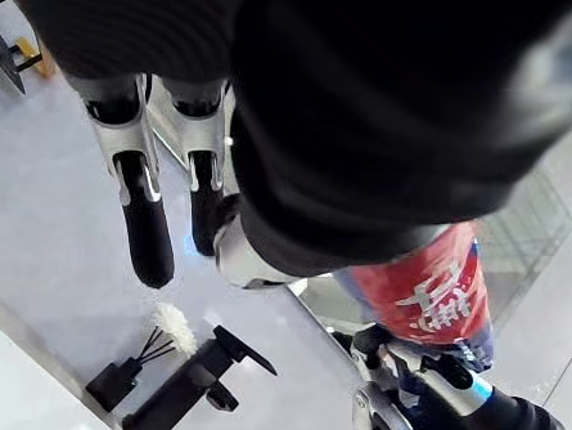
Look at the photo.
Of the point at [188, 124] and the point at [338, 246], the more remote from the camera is the point at [188, 124].
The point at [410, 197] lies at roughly 7.0 cm from the camera.
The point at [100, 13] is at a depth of 6.3 cm.
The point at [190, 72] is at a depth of 7.2 cm.
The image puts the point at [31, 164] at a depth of 45.0 cm.
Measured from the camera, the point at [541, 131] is 6.8 cm away.
